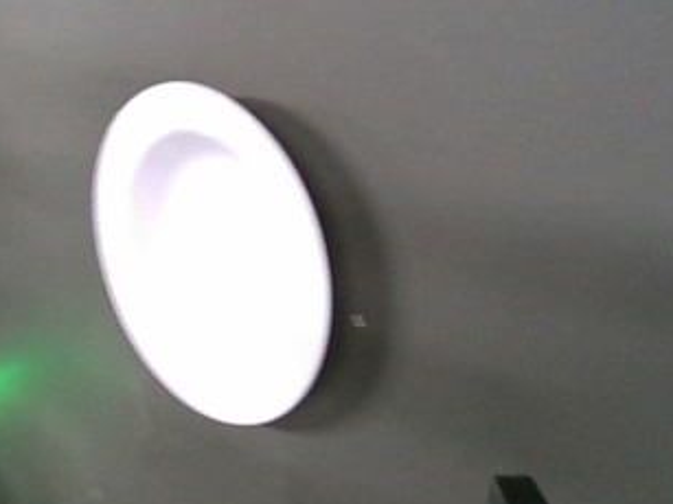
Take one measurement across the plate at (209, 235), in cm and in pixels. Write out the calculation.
True span ~ 21.6 cm
Edge pixels: (147, 91), (277, 417)
Span in pixels = sqrt((277 - 147)**2 + (417 - 91)**2) = 351 px
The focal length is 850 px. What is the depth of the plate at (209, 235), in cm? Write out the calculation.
Distance = focal length * true span / span in pixels = 850 * 21.6 / 351 = 52.3 cm
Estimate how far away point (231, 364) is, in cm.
54.6
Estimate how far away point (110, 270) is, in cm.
60.8
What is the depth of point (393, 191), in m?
0.45
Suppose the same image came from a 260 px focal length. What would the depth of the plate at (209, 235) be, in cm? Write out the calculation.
Distance = focal length * true span / span in pixels = 260 * 21.6 / 351 = 16.0 cm
